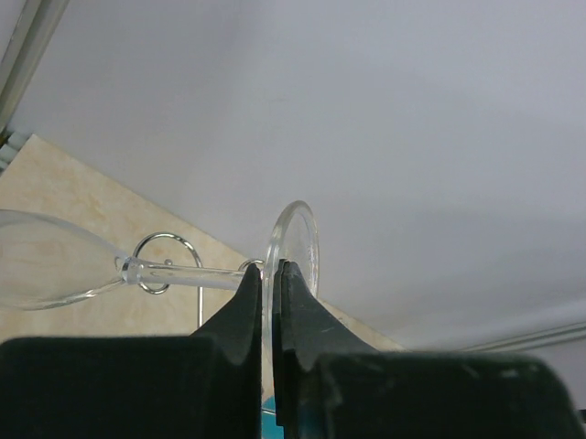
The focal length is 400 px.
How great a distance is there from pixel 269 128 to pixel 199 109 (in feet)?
0.344

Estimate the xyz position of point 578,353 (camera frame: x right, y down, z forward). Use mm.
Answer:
(675, 318, 959)

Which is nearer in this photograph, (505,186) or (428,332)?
(505,186)

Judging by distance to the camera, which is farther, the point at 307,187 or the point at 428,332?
the point at 428,332

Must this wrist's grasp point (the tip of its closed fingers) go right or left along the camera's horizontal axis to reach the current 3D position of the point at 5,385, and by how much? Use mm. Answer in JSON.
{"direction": "left", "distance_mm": 17}

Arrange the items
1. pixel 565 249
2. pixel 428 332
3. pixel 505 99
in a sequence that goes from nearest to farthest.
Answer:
pixel 505 99, pixel 565 249, pixel 428 332

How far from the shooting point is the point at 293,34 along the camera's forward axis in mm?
470

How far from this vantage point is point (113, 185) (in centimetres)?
67.5

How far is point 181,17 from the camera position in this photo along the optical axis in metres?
0.459

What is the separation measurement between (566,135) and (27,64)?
0.737 metres

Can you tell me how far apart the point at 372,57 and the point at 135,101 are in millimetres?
329

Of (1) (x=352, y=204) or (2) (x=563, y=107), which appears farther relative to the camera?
(1) (x=352, y=204)

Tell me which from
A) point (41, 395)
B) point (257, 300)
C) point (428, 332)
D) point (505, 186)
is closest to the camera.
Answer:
point (41, 395)

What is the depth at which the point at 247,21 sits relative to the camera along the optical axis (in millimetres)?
460

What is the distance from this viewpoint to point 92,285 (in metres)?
0.175

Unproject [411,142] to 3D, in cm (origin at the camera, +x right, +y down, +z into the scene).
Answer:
(17.3, -11.4, 58.8)

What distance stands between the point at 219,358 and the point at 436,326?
1.111 m

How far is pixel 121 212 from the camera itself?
66.4 centimetres

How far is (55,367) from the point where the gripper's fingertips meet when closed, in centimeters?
11.8

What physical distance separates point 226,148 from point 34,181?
0.967 ft

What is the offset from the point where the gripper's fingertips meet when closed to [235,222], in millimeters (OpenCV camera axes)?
(-104, -13, 608)

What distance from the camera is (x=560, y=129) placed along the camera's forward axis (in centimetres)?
55.5

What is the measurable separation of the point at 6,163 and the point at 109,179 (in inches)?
5.99

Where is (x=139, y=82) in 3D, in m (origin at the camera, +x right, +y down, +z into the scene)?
(-0.210, -0.187, 0.530)

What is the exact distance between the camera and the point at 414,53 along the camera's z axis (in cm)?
48.1

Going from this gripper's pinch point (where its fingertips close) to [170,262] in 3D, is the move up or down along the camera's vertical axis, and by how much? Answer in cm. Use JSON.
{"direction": "down", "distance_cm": 5.6}

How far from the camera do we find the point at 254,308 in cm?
9.7
